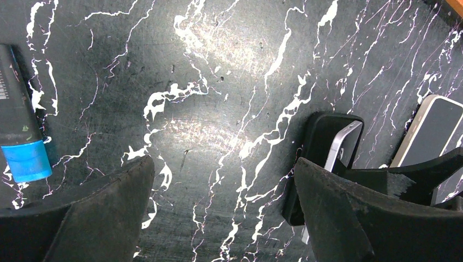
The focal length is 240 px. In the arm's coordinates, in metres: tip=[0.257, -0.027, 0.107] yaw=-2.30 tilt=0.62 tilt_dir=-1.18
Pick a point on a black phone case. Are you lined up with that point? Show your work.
Black phone case: pixel (325, 123)
Going straight down, the gripper lands at: (196, 122)
Gap right in the image ≈ 0.140 m
Gap up in the image ≈ -0.008 m
Image right, in the arm's axes = (cos(yaw), sin(yaw)) = (cos(-2.30), sin(-2.30)) = (-0.666, -0.746)
Image up, in the arm's axes = (-sin(yaw), cos(yaw)) = (0.746, -0.666)
Move = gap right · image right + gap up · image up = 0.140 · (-0.666, -0.746) + (-0.008) · (0.746, -0.666) = (-0.099, -0.099) m
Goal = tip + move = (0.257, -0.027) + (-0.099, -0.099) = (0.158, -0.126) m
Distance to move = √((-0.099)² + (-0.099)²) = 0.140 m
Lined up (within 0.02 m)? 0.140 ≥ 0.02, so no
